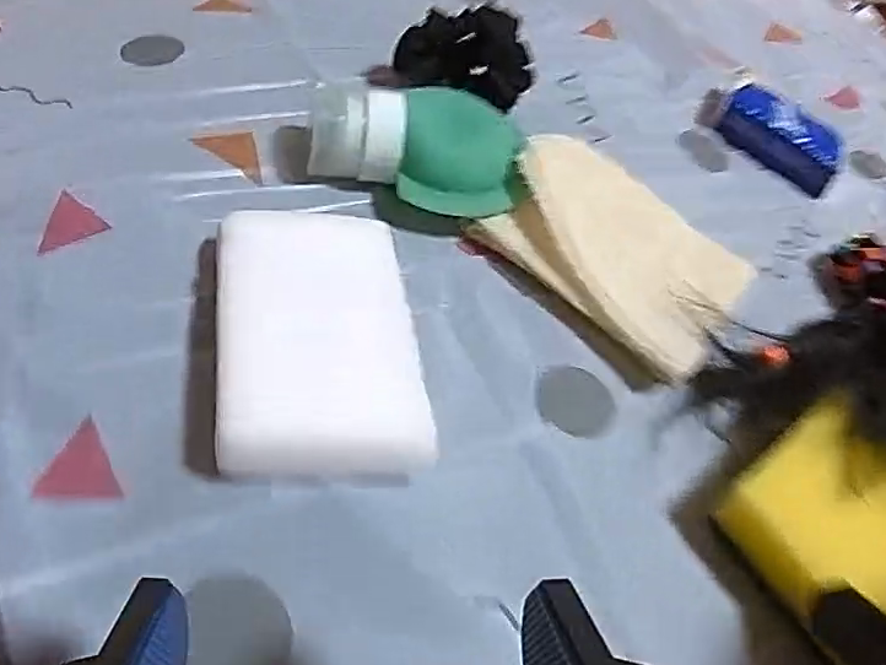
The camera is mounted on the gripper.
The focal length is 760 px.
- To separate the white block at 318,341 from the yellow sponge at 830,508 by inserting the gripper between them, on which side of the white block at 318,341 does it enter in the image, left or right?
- Right.
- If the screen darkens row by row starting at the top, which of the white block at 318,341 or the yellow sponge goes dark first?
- The white block.
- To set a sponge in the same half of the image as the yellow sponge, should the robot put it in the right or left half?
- Right.
